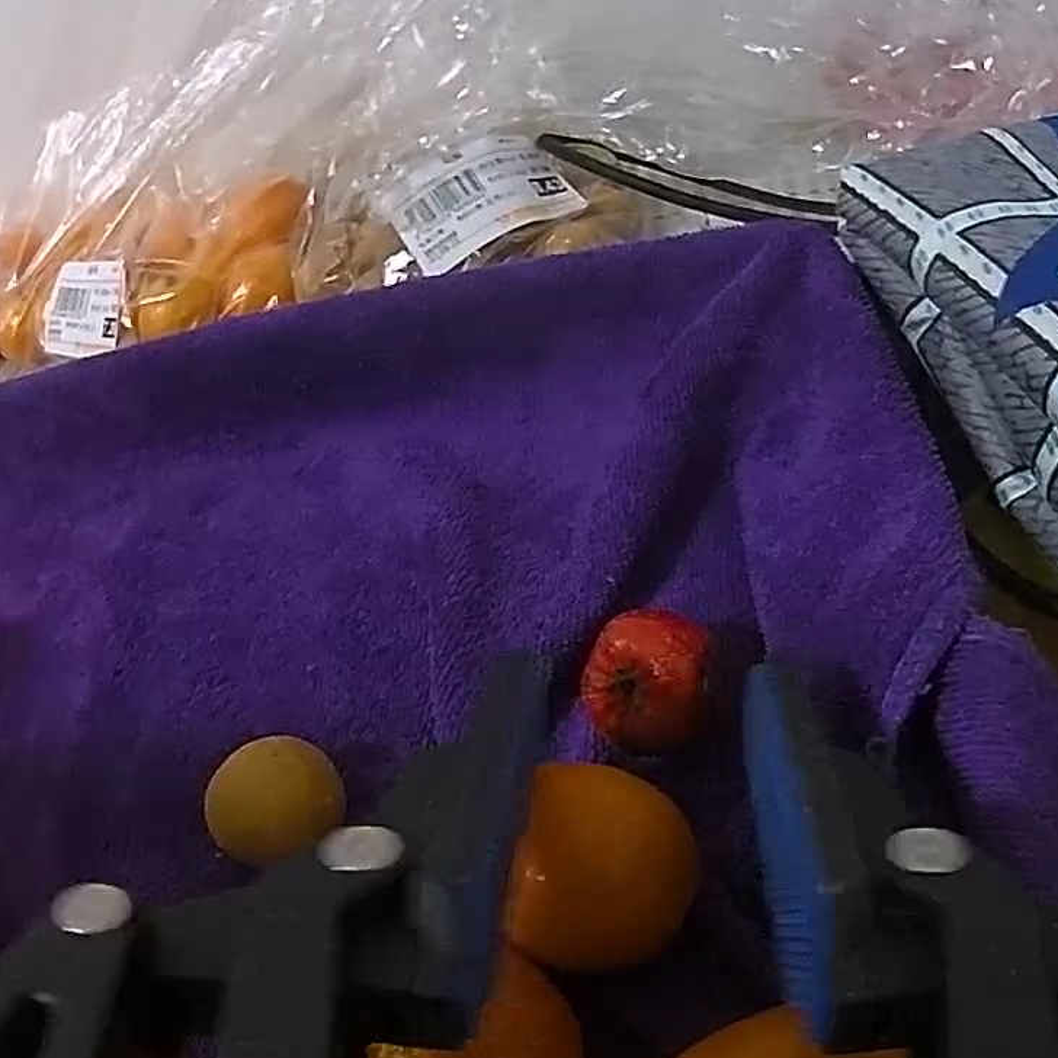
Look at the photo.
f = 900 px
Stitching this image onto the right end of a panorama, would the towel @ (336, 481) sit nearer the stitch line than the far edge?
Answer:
yes
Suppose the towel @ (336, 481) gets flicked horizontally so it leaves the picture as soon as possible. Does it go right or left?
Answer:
left
